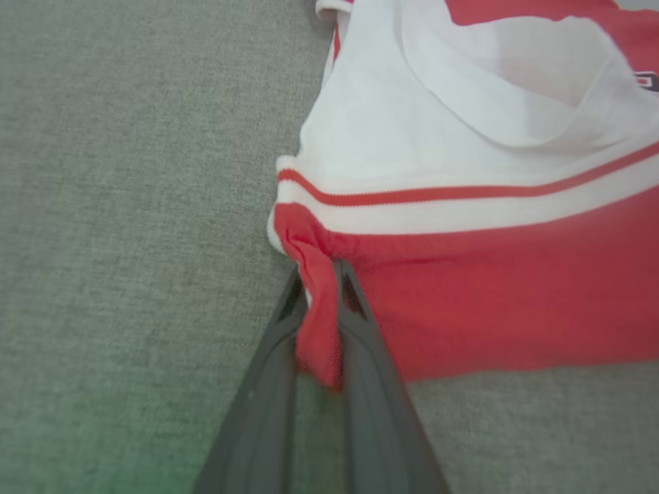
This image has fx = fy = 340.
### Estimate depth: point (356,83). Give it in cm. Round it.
12 cm

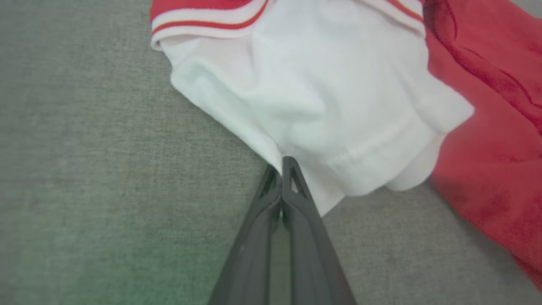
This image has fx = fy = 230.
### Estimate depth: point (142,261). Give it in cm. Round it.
8 cm

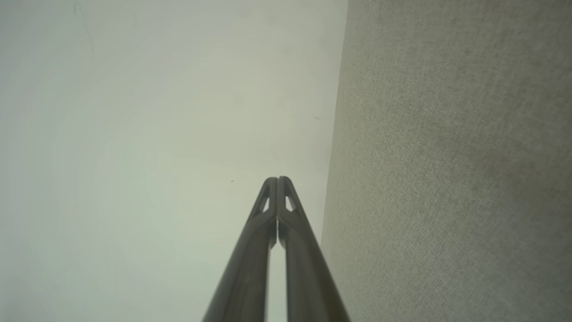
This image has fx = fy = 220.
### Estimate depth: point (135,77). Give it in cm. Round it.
44 cm

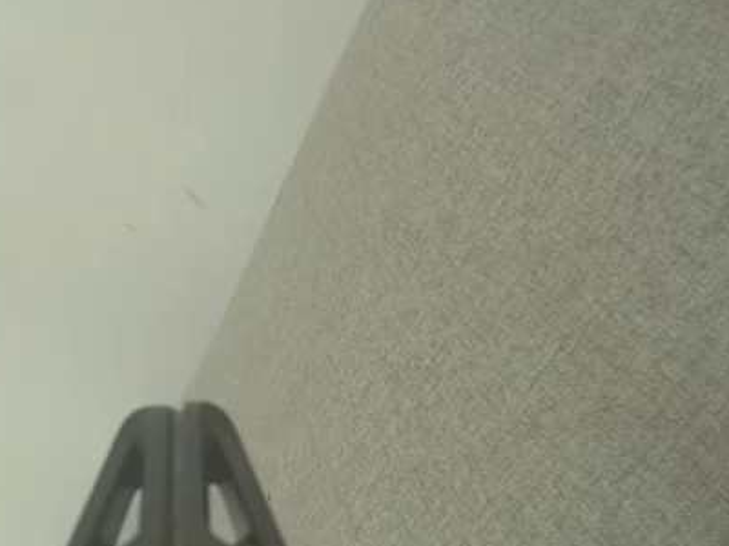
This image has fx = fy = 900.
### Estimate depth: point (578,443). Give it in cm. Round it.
22 cm

